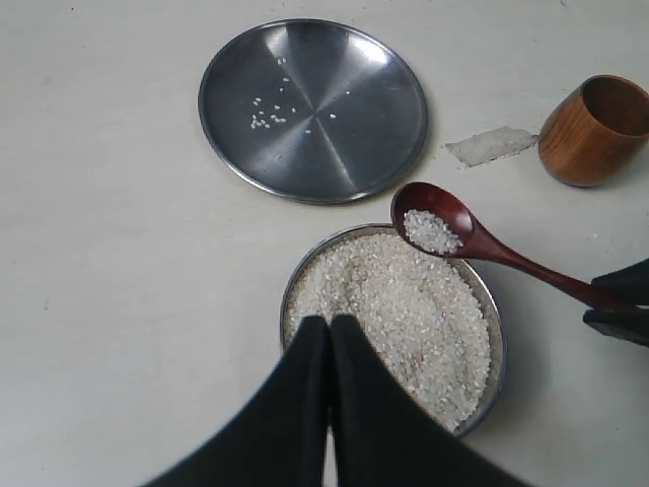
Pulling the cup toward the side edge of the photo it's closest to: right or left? right
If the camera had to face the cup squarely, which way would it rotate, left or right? right
